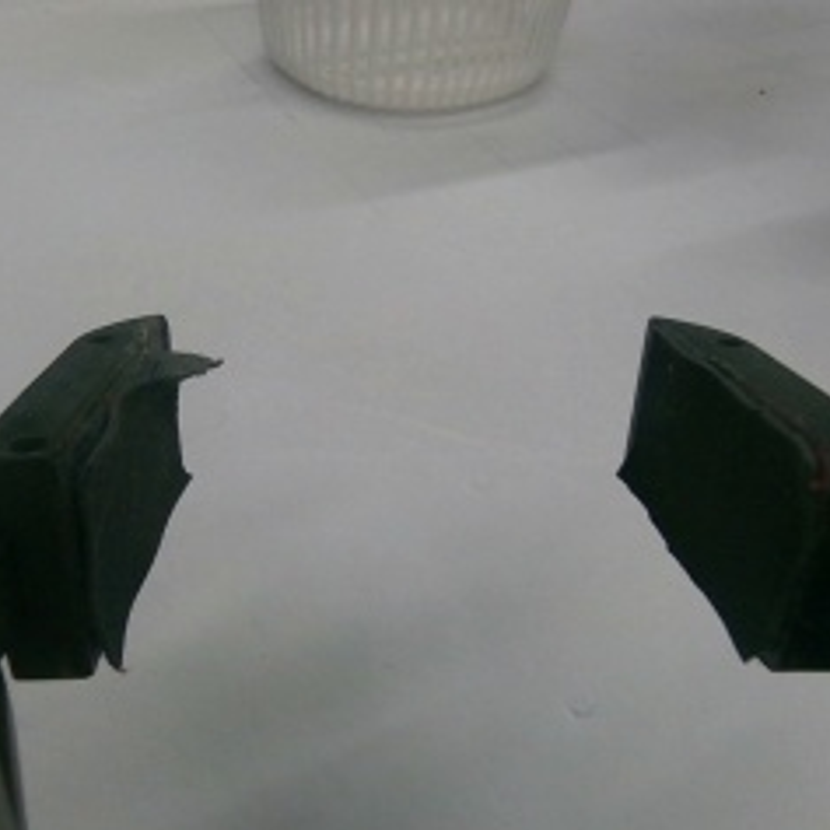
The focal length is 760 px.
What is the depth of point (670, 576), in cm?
16.7
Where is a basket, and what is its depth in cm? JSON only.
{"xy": [415, 47], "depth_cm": 27.6}
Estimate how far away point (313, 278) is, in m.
0.227
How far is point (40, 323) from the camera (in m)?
0.205
